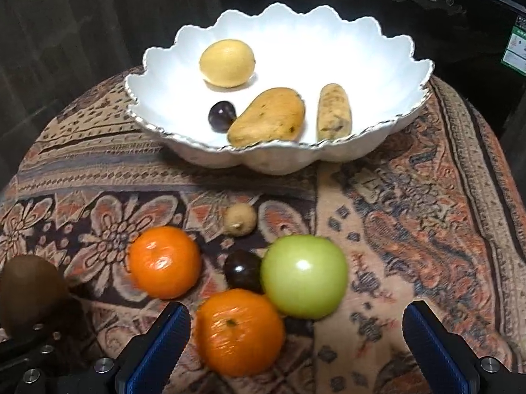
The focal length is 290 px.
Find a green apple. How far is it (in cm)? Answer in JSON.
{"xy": [303, 269], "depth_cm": 14.3}
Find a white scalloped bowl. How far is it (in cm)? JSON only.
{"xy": [306, 52], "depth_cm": 31.4}
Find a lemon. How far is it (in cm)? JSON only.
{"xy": [227, 62], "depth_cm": 26.1}
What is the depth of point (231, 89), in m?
0.292
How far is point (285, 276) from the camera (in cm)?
14.4
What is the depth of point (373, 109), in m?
0.250
